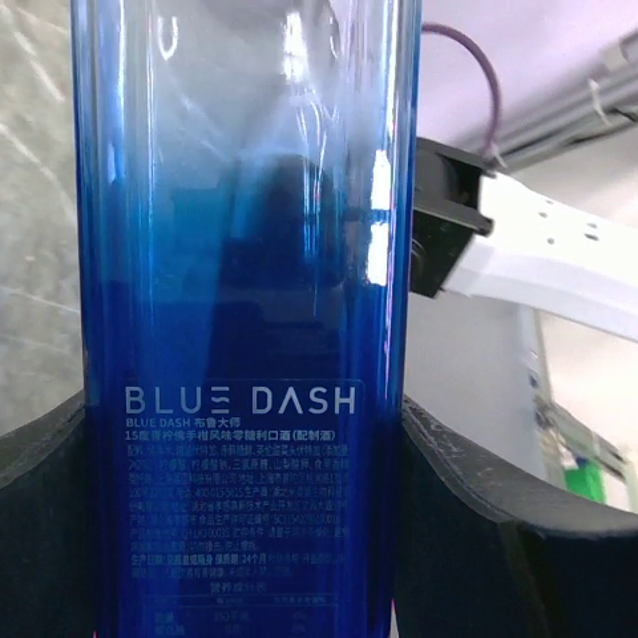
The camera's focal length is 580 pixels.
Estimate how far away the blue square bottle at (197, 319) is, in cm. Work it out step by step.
True size: about 5.6 cm
Endpoints: (83, 319), (404, 319)
Size in pixels = 404 - 83 = 321 px
Depth = focal length * true size / size in pixels = 580 * 5.6 / 321 = 10.1 cm
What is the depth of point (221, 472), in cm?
10.1
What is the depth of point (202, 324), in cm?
9.8
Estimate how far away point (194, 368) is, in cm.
9.9
